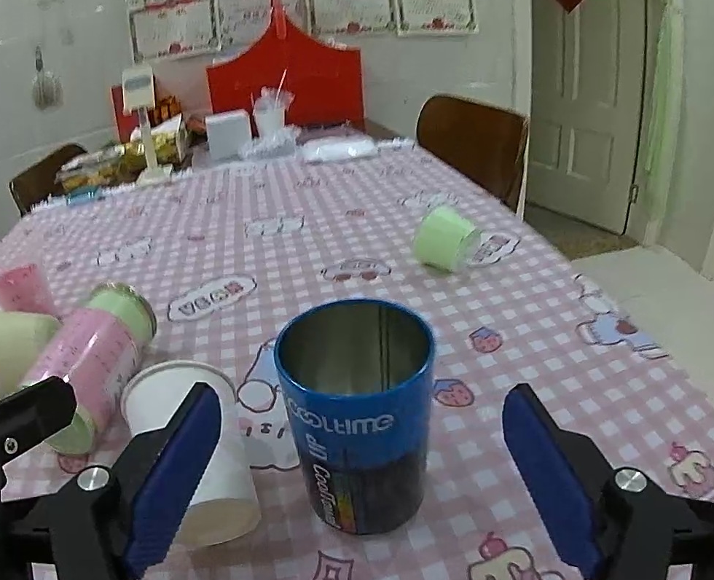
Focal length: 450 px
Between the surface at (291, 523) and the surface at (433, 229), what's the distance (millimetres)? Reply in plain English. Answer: The segment joining the surface at (291, 523) and the surface at (433, 229) has a length of 291 mm.
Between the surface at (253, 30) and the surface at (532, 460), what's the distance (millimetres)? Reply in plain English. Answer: The segment joining the surface at (253, 30) and the surface at (532, 460) has a length of 1372 mm.
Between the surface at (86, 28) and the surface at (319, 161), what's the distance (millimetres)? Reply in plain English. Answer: The segment joining the surface at (86, 28) and the surface at (319, 161) has a length of 945 mm.
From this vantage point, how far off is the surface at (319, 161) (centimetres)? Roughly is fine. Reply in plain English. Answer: Relative to the camera, the surface at (319, 161) sits at a depth of 81 cm.
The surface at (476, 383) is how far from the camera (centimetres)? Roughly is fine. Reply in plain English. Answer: The distance from the camera to the surface at (476, 383) is 31 cm.
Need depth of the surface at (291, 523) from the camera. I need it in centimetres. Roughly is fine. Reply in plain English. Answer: The z-distance from the camera to the surface at (291, 523) is 23 cm.
